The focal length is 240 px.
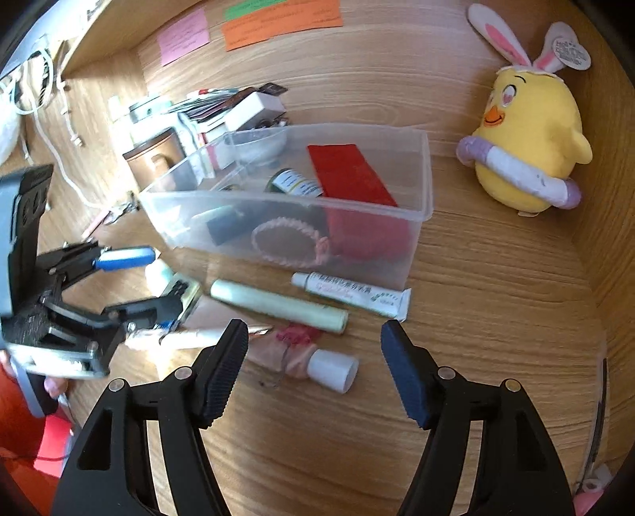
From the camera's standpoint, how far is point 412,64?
234 millimetres

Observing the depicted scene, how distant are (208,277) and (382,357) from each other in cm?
16.3

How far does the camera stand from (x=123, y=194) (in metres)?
0.412

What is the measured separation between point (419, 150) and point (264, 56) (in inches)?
11.73

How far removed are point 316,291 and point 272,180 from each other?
105mm

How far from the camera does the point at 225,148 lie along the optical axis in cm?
29.4

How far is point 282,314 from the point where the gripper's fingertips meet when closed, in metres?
0.039

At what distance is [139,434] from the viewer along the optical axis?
0.049 metres

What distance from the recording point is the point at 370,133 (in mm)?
230

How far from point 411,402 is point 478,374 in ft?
0.293

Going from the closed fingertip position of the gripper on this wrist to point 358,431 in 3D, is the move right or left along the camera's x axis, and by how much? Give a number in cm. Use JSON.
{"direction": "right", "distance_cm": 2.4}

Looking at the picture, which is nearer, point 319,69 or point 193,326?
point 193,326

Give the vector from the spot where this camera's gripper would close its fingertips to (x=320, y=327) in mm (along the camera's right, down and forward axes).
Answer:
(4, 3, 23)

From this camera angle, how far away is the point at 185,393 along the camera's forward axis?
6.2 centimetres

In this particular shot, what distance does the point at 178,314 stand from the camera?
143 mm

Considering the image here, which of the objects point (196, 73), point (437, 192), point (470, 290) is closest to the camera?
point (470, 290)

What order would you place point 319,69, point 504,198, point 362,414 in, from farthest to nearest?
point 319,69
point 504,198
point 362,414

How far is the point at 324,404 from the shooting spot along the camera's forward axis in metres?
0.125

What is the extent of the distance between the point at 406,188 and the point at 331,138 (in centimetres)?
10.2

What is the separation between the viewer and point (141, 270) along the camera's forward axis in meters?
0.239

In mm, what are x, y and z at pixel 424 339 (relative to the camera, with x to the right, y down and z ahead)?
(73, 49, 143)

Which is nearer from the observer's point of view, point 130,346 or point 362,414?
point 362,414

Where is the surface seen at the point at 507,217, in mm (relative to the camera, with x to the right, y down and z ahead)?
(218, -52, 208)

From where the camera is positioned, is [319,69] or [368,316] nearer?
[368,316]

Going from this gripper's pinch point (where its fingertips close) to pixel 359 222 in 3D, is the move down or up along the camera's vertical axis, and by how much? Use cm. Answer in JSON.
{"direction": "up", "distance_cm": 6.0}

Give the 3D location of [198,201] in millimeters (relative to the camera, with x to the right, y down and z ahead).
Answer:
(-89, -49, 172)

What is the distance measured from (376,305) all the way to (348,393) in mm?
60
